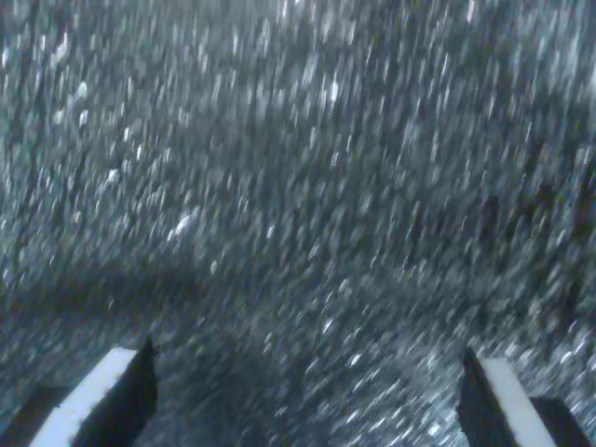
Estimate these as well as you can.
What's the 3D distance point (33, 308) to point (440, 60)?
Looks like 20.5 cm.
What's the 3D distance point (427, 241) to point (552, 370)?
Looks like 6.5 cm.
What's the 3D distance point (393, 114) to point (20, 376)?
Looks like 20.8 cm.
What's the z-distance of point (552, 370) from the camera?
Depth: 21.0 cm.
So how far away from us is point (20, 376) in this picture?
Around 26.7 cm.
